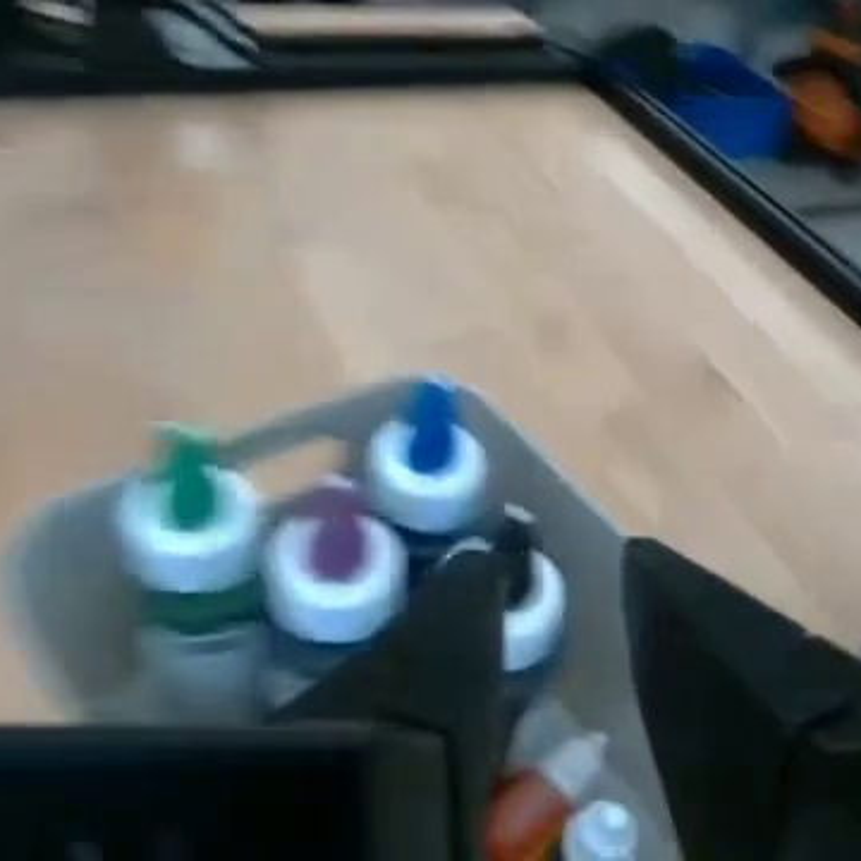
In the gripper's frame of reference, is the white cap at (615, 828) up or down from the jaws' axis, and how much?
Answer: down by 131 millimeters
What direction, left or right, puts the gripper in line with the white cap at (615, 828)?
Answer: right
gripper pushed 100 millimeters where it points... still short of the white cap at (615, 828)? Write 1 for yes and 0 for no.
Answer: 0
